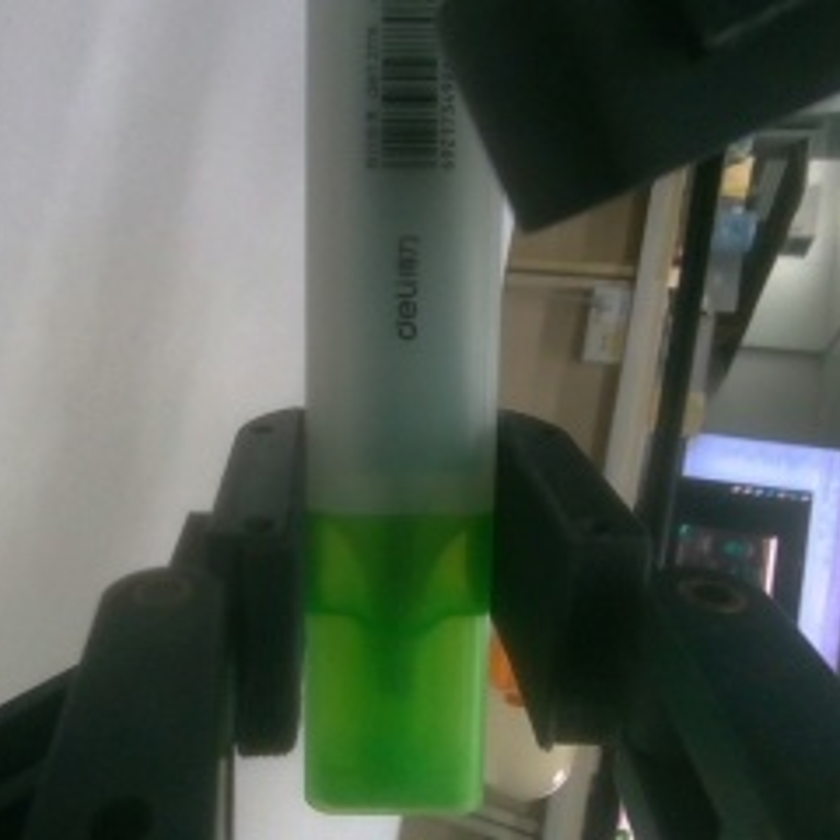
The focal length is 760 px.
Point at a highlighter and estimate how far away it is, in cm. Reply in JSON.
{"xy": [404, 187], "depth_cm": 7.6}
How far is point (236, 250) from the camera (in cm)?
20.6
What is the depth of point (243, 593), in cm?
6.7
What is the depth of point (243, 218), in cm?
20.8
